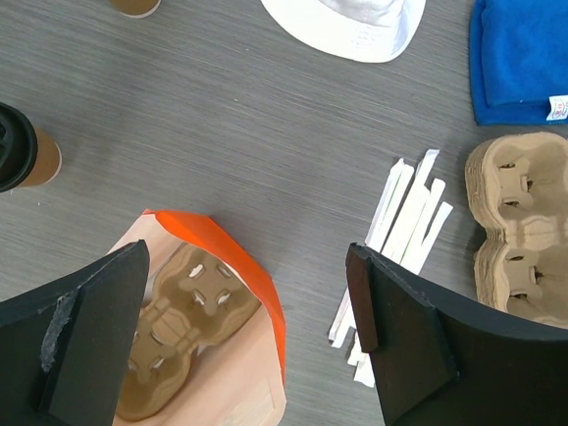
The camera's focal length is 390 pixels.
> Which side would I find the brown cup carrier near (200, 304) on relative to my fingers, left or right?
Left
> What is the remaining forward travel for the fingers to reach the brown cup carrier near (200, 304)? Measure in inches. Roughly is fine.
About 5 inches
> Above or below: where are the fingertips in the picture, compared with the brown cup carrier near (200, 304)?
Above
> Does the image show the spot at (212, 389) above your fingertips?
No
